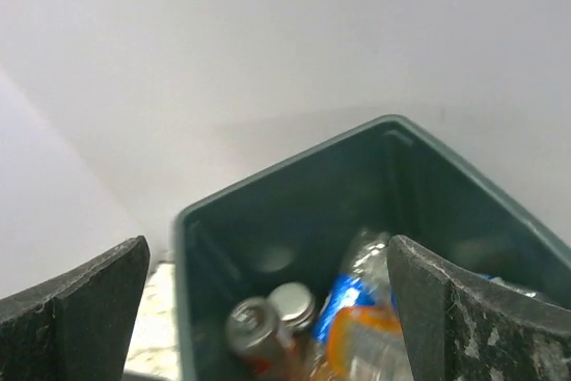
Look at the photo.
is the plastic bottles located at <362, 341> left of your jaws?
Nope.
Looking at this photo, which direction (right or left) should the gripper shift to avoid the bin located at <290, 206>?
Left.
In the image, is the bin located at <290, 206> up or down from the plastic bottles located at <362, 341>?
Up.
Is the gripper's fingertip position past the bin located at <290, 206> after moving 10 centimeters forward?
Nope.
Would the gripper's fingertips stop short of the plastic bottles located at <362, 341> on a forward move of 3 centimeters?
Yep.
